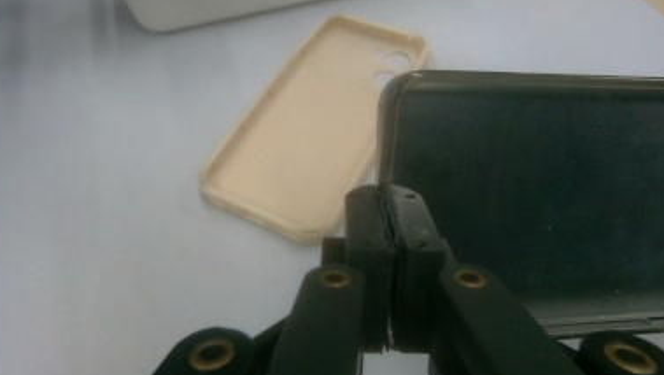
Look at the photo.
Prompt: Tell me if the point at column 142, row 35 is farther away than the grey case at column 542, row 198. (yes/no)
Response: yes

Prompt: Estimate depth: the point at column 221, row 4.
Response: about 27.6cm

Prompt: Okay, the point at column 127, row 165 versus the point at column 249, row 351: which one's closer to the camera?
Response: the point at column 249, row 351

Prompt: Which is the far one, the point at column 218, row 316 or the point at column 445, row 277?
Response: the point at column 218, row 316

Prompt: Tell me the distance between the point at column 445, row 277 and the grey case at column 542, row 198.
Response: about 9.4cm

